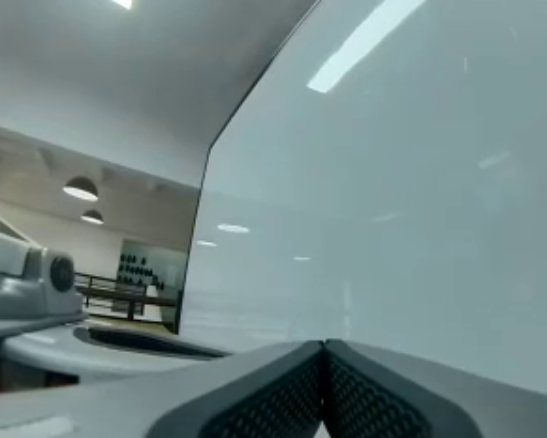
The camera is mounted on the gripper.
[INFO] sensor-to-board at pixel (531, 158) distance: 12.3 centimetres.
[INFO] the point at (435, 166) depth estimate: 19.0 centimetres.
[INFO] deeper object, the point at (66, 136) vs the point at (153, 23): The point at (66, 136).
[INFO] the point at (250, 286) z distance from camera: 47.3 centimetres.
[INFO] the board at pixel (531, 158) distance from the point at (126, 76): 305.9 centimetres.
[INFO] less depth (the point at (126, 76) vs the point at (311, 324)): The point at (311, 324).
